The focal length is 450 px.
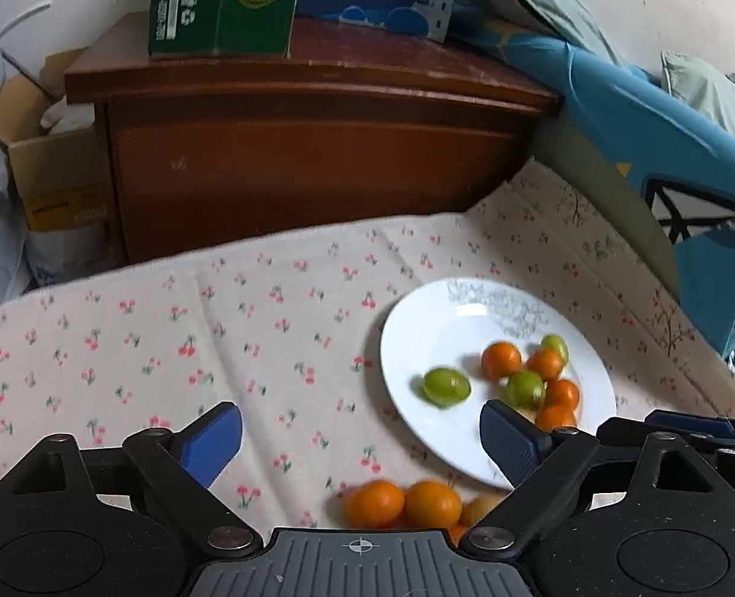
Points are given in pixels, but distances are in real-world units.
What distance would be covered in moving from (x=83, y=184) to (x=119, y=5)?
1.156ft

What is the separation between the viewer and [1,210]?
41.3cm

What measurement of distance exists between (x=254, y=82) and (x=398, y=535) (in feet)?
1.134

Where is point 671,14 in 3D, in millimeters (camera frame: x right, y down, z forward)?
(805, -749, 786)

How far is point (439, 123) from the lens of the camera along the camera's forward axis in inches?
16.65

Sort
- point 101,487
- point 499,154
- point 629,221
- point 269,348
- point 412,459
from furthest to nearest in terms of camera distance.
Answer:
point 499,154 → point 629,221 → point 269,348 → point 412,459 → point 101,487

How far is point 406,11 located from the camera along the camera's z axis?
1.676ft

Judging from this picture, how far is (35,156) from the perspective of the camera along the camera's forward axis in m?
0.390

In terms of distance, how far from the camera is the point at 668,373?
0.350 meters

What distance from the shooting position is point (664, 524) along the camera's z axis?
0.054m

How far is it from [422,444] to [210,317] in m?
0.182

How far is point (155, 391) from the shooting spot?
27.2cm

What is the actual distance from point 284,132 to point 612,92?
329 mm

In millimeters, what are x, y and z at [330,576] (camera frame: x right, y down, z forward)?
(-5, 38, 53)

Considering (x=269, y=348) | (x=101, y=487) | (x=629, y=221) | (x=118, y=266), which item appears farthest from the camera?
(x=118, y=266)

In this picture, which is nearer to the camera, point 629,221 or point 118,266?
point 629,221

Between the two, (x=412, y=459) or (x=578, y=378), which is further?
(x=578, y=378)

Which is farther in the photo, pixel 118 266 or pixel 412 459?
pixel 118 266

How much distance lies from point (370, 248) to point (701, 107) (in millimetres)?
959

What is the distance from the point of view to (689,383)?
0.335 meters

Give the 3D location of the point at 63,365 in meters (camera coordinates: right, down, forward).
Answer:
(-0.218, 0.048, 0.264)

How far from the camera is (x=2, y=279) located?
0.426 m

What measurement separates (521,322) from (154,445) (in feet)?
1.158
